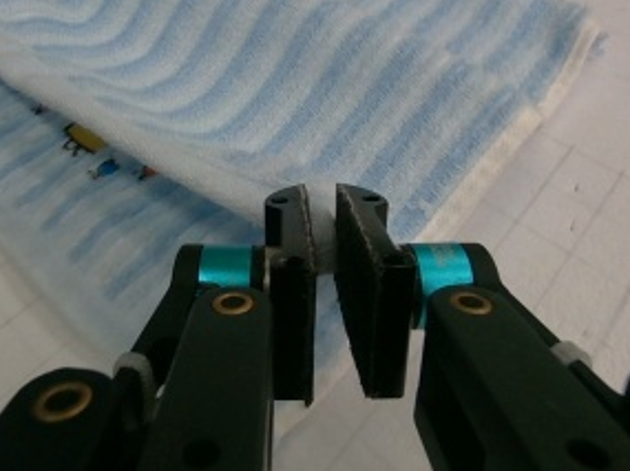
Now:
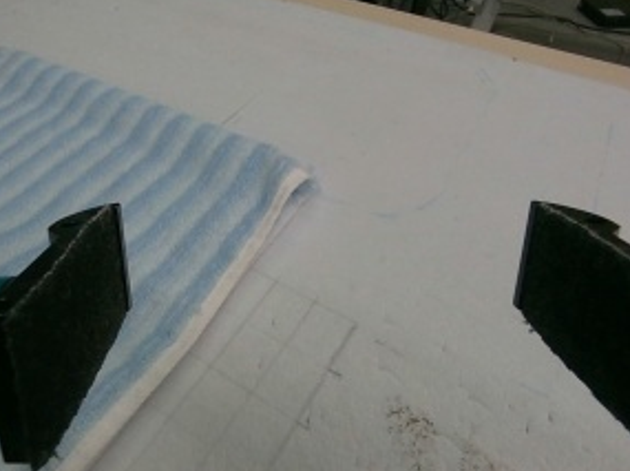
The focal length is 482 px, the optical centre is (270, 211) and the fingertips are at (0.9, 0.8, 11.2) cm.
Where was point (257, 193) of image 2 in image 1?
[546, 41]
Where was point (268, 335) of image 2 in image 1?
[575, 199]
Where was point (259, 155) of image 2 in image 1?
[541, 4]
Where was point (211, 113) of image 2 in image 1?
out of view
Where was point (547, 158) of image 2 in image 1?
out of view
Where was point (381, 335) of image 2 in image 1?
out of view
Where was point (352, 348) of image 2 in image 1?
out of view
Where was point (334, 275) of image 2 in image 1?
out of view
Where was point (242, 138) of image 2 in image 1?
out of view
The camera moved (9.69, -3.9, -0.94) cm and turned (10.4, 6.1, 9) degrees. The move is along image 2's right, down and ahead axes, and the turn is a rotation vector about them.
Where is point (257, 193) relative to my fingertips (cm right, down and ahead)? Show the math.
In image 1: (546, 41)
Lens distortion: small
Without the rotation = (546, 41) rotated by (-10.4, -6.1, -9) degrees = (450, 107)
Disparity in x = 450 - 257 = 193 px
Pixels from centre = 450 - 270 = 180 px
Depth = (focal length × move right - pixels from centre × move ahead) / disparity = (482 × 9.69 - 180 × (-0.94)) / 193 = (4670.58 - (-169.2)) / 193 = 4839.78 / 193 = 25.1 cm
Right of the camera = (x - centre x) × depth / focal length = (257 - 270) × 25.1 / 482 = -0.7 cm
Down from the camera = (y - centre y) × depth / focal length = (193 - 211) × 25.1 / 482 = -0.9 cm
From the fingertips = (right, down, depth) - fingertips = (-0.7, -0.9, 25.1) - (0.9, 0.8, 11.2) = (-1.6, -1.7, 13.9) cm
Between the fingers? no
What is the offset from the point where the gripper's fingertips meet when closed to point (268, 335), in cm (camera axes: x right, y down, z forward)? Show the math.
In image 1: (575, 199)
Lens distortion: small
Without the rotation = (575, 199) rotated by (-10.4, -6.1, -9) degrees = (510, 244)
Disparity in x = 510 - 268 = 242 px
Pixels from centre = 510 - 270 = 240 px
Depth = (focal length × move right - pixels from centre × move ahead) / disparity = (482 × 9.69 - 240 × (-0.94)) / 242 = (4670.58 - (-225.6)) / 242 = 4896.18 / 242 = 20.2 cm
Right of the camera = (x - centre x) × depth / focal length = (268 - 270) × 20.2 / 482 = -0.1 cm
Down from the camera = (y - centre y) × depth / focal length = (335 - 211) × 20.2 / 482 = 5.2 cm
From the fingertips = (right, down, depth) - fingertips = (-0.1, 5.2, 20.2) - (0.9, 0.8, 11.2) = (-1.0, 4.4, 9.0) cm
Between the fingers? no
